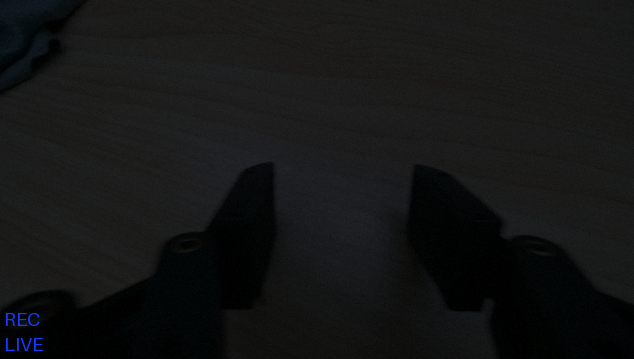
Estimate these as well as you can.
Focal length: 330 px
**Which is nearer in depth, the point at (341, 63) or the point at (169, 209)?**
Looks like the point at (169, 209).

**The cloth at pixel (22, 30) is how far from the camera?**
About 0.15 meters.

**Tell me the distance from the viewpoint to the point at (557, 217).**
0.11 meters, roughly.

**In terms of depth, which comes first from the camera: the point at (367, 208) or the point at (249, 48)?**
The point at (367, 208), by the look of it.

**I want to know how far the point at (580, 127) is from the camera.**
Maybe 0.13 meters.

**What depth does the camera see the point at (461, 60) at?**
The point at (461, 60) sits about 0.15 meters away.

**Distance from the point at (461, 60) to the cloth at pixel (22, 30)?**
Close to 0.21 meters.

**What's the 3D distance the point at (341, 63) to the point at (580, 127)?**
Just about 0.10 meters.

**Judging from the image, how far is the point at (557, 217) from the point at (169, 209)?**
Just about 0.13 meters.

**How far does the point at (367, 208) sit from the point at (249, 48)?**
I get 0.10 meters.

